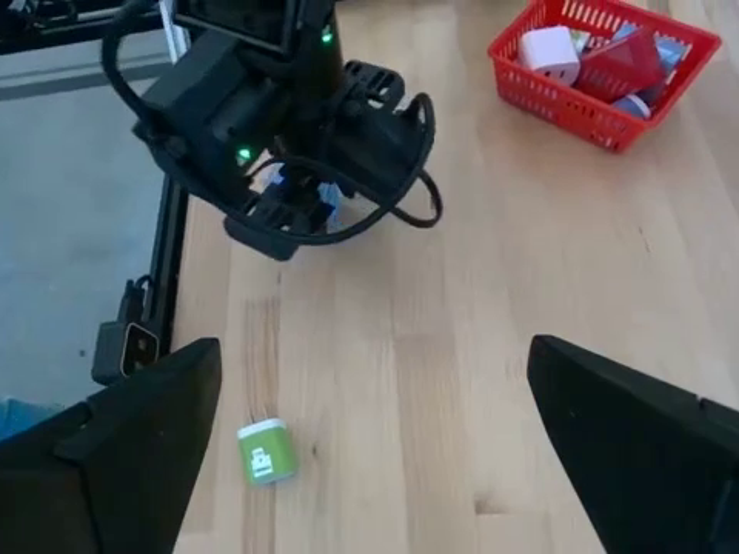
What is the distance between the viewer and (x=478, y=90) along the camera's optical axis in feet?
1.64

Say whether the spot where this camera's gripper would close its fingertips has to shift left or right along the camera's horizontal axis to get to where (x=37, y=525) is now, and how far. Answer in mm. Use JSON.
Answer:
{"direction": "left", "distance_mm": 37}

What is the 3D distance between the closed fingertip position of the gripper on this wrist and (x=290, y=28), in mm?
191

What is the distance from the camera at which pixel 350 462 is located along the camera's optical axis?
1.205ft

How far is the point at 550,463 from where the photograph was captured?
35.6cm

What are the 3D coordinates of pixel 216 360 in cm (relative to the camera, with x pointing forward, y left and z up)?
(10.2, 3.2, -1.7)

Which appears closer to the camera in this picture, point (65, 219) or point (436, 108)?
point (436, 108)

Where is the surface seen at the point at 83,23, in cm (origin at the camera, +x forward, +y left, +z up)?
(58.5, 35.2, 31.3)

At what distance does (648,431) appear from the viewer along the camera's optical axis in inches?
2.93

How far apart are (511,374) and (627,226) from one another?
161 millimetres

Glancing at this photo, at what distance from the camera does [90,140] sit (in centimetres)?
170.0

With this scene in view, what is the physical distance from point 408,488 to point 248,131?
10.38 inches

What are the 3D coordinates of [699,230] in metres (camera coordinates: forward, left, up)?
(0.418, -0.265, 0.038)

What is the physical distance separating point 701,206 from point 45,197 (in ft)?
5.99

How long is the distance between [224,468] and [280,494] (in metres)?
0.05

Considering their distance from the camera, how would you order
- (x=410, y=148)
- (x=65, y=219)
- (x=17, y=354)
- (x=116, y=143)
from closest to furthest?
(x=410, y=148) → (x=17, y=354) → (x=65, y=219) → (x=116, y=143)

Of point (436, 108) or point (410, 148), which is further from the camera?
point (436, 108)

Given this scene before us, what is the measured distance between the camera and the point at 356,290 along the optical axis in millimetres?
423

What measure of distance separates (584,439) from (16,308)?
5.761 feet

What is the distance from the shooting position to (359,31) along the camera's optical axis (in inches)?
21.79

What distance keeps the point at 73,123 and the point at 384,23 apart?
1648 mm

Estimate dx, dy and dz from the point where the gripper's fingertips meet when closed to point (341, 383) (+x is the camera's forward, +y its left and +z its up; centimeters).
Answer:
(28.2, 2.5, -6.6)

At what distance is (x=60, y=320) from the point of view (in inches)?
55.48

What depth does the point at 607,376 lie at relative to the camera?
0.279ft

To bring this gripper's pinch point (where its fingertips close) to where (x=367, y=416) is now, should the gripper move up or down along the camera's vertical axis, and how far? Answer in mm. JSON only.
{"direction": "down", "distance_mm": 88}

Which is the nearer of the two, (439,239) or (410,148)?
(410,148)

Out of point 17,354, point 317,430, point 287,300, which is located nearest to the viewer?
point 317,430
